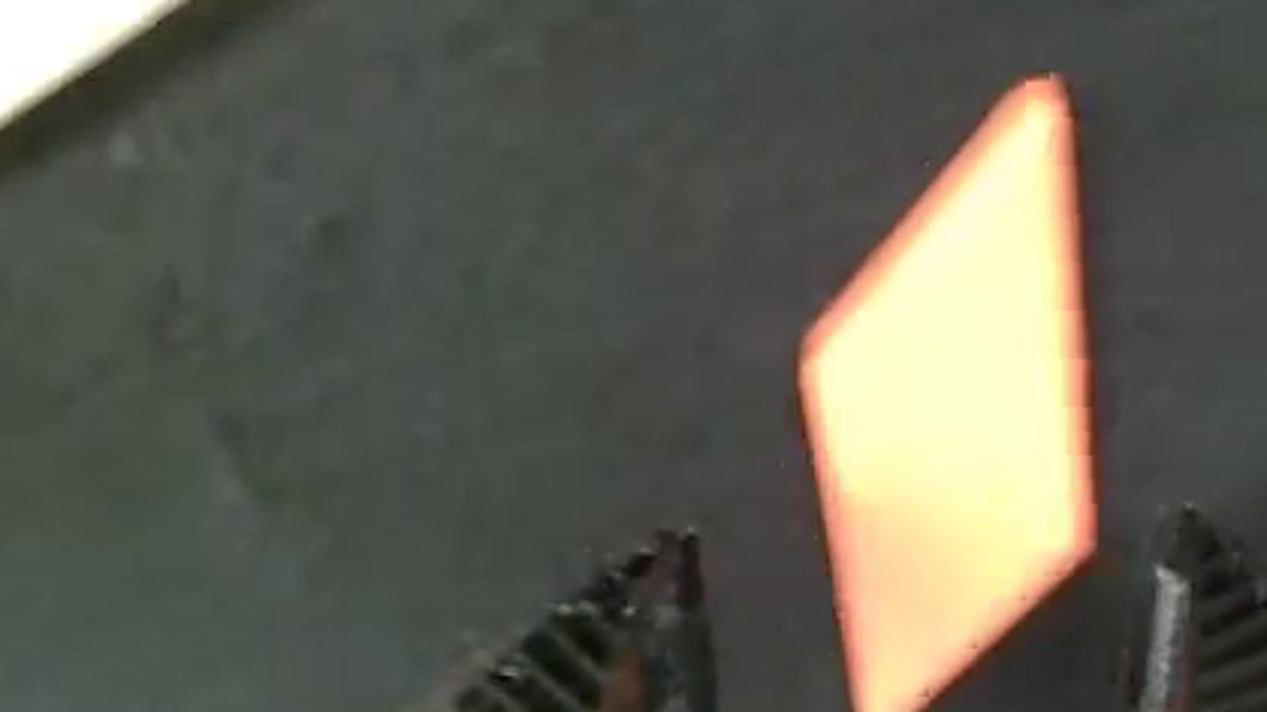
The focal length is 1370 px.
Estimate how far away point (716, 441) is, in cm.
14.7
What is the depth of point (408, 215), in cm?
13.6
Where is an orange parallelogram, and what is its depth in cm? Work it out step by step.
Location: (942, 369)
Edges: (806, 418), (1083, 401)
Apparent size = √((1083 − 806)² + (418 − 401)²) = 278 px
Real size ≈ 2.9 cm
Depth = focal length × real size / apparent size = 1370 × 2.9 / 278 = 14.3 cm
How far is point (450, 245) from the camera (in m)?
0.137
